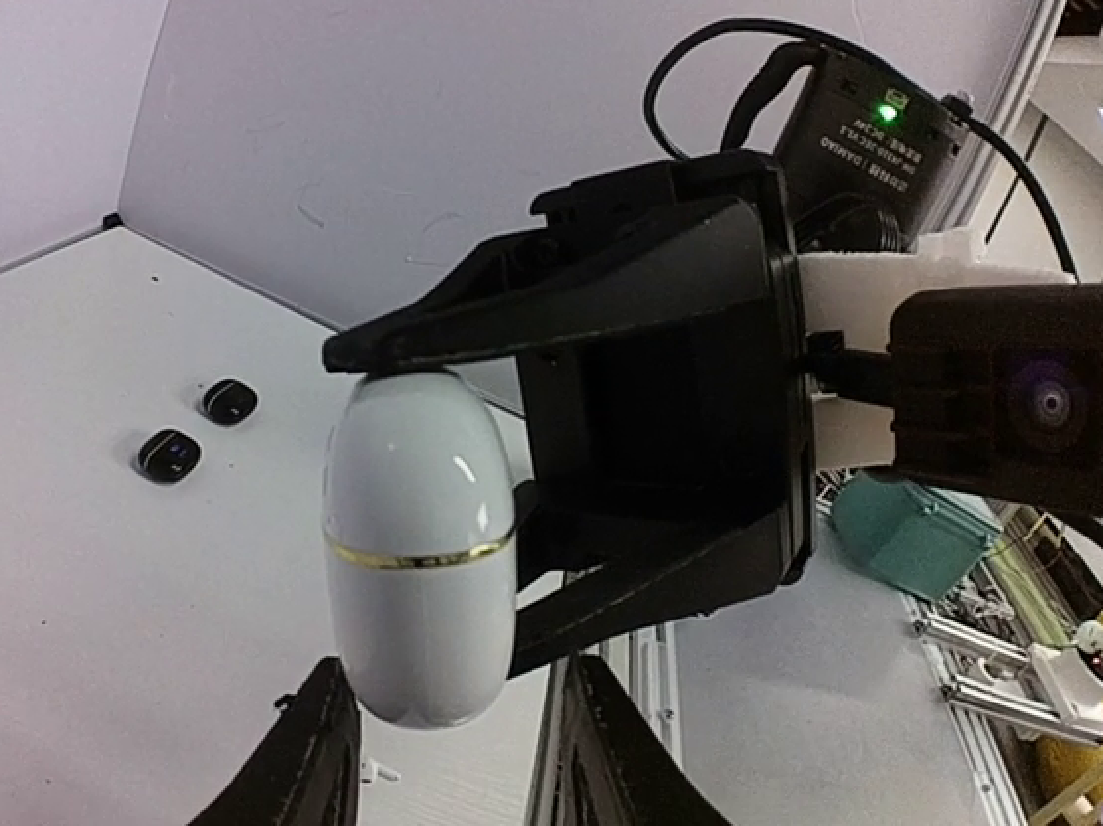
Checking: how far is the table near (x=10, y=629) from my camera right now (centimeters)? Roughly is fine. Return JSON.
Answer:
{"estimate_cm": 34}
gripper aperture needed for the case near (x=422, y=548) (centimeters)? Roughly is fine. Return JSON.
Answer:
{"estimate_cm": 2}
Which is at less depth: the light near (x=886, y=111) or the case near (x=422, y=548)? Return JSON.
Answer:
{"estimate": "case"}
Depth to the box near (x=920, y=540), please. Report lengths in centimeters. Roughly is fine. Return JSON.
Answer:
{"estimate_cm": 75}
